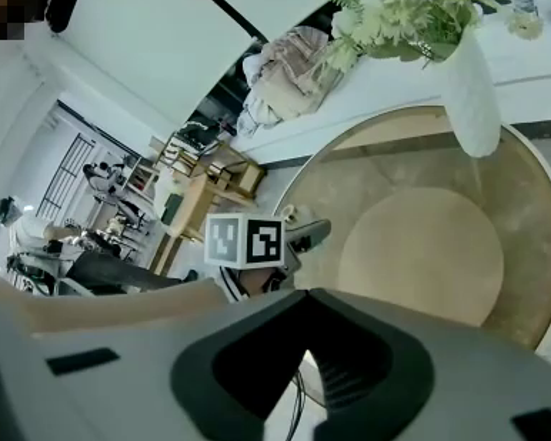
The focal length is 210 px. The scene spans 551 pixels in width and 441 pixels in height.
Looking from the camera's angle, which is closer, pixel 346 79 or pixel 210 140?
pixel 346 79

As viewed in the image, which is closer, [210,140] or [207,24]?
[207,24]

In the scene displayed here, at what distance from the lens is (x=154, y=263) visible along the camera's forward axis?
10.233 ft

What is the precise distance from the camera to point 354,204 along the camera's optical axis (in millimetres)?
686

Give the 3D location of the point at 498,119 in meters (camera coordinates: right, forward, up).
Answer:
(0.298, 0.175, 0.127)

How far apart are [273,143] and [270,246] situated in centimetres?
119.3

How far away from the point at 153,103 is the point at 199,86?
39.95 inches

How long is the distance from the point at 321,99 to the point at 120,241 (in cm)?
551.9

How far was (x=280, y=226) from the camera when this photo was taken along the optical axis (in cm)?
29.5

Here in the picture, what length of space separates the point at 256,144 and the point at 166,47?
2.967 feet

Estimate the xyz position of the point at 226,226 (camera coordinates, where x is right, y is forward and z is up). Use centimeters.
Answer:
(-6.2, 27.5, -0.8)

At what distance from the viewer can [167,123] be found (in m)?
2.22

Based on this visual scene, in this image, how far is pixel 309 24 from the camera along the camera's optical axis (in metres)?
0.68

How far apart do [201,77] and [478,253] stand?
1.71m

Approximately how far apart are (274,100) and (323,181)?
50.0 centimetres

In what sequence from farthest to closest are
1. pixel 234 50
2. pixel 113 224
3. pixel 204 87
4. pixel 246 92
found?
pixel 113 224 > pixel 246 92 > pixel 204 87 > pixel 234 50

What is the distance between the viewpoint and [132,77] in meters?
1.63

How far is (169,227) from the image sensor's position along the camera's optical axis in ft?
5.75

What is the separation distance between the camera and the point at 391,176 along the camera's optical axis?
1.953 feet

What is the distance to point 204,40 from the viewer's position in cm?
92.1

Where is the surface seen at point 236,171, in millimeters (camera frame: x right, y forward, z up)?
(-424, 2251, 506)

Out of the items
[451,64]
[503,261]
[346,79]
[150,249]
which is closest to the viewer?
[451,64]

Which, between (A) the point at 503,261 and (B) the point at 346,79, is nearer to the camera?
(A) the point at 503,261
